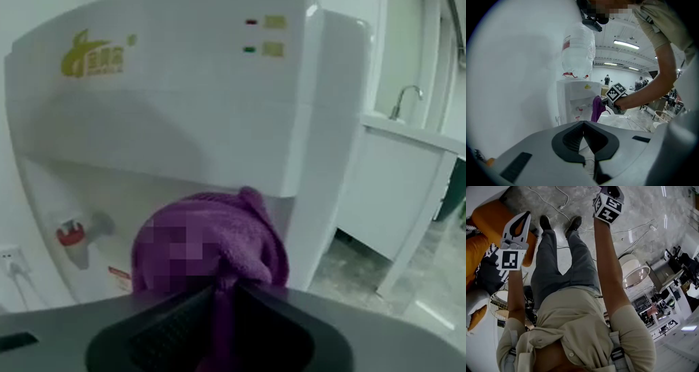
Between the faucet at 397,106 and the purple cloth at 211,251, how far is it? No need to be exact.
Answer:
63 in
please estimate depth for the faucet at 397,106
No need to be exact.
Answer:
44 in
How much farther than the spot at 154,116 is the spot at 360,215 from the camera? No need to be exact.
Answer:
36 in
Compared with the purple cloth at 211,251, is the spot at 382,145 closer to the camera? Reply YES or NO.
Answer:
NO
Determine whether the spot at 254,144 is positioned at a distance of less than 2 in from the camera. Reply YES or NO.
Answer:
NO
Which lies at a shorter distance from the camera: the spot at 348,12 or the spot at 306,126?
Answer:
The spot at 306,126
